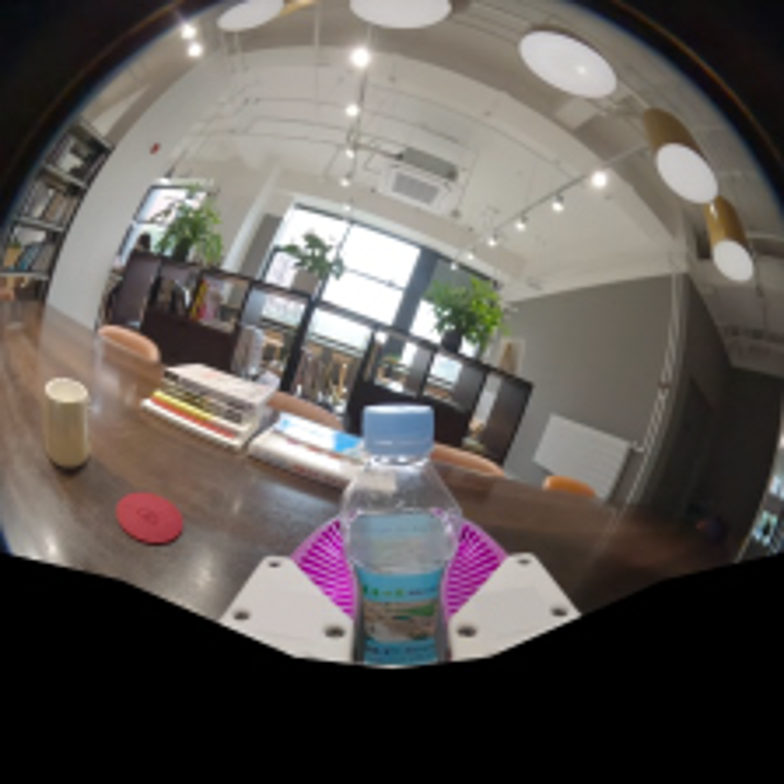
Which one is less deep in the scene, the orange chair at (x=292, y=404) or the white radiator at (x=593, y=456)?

The orange chair.

